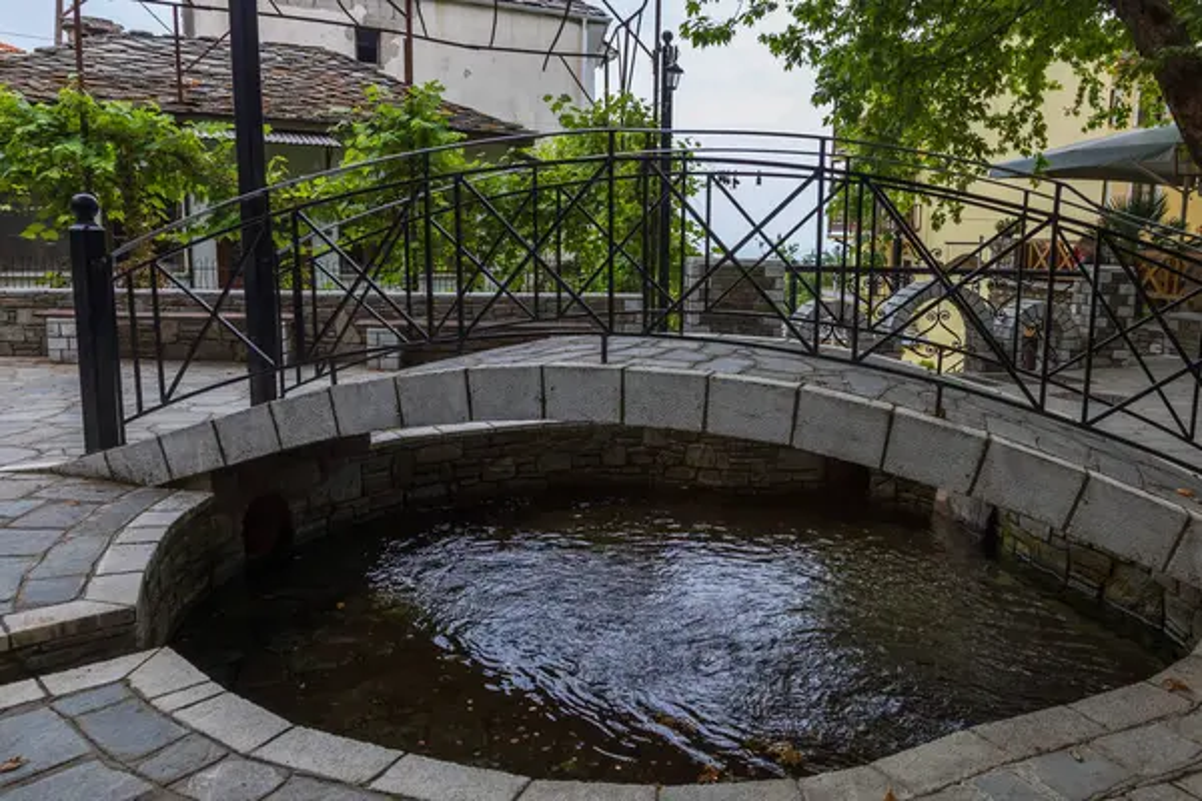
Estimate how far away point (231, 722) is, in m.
3.148
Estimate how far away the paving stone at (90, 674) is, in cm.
342.8
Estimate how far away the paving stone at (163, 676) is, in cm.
344.3
